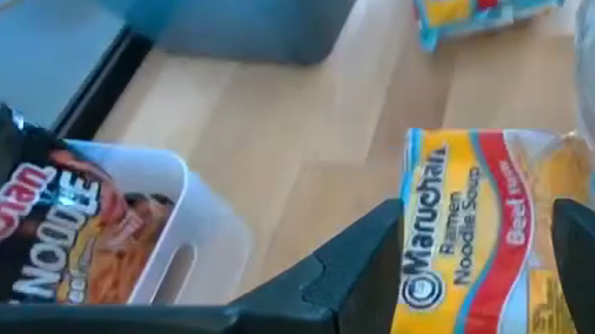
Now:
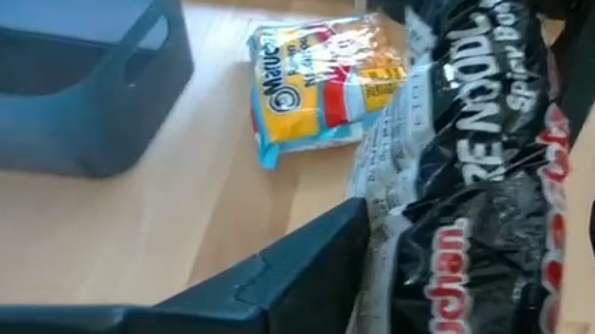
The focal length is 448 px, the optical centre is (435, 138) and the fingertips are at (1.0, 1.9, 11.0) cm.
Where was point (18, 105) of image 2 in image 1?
[241, 2]
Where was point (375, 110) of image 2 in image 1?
out of view
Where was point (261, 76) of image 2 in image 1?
out of view
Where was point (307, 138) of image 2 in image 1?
[463, 21]
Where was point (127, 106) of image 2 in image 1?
[319, 5]
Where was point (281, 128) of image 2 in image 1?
[439, 14]
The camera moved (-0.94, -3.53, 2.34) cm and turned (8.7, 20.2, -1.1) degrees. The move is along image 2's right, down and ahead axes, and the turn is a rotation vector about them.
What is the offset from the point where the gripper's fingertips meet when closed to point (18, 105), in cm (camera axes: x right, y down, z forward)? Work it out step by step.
Match in image 1: (241, 2)
Lens distortion: small
Without the rotation = (241, 2) rotated by (-8.7, -20.2, 1.1) degrees = (25, 43)
Shift in y = 43 - 105 = -62 px
Pixels from centre = 43 - 138 = -95 px
Depth = (focal length * move down - pixels from centre * move ahead) / shift = (448 * (-3.53) - (-95) * 2.34) / (-62) = (-1581.44 - (-222.3)) / (-62) = -1359.14 / (-62) = 21.9 cm
Right of the camera ≈ -20.7 cm
Down from the camera ≈ -1.7 cm
Offset = (right, down, depth) - fingertips = (-20.7, -1.7, 21.9) - (1.0, 1.9, 11.0) = (-21.7, -3.6, 10.9) cm
Is that point where the fingertips would close? no
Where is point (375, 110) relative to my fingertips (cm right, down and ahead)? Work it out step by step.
Match in image 1: out of view, so can't triangulate
Depth ≈ 30.7 cm
Right of the camera = (x - centre x) * depth / focal length = (375 - 435) * 30.7 / 448 = -4.1 cm
Down from the camera = (y - centre y) * depth / focal length = (110 - 138) * 30.7 / 448 = -1.9 cm
Offset = (right, down, depth) - fingertips = (-4.1, -1.9, 30.7) - (1.0, 1.9, 11.0) = (-5.1, -3.8, 19.7) cm
Is that point where the fingertips would close? no
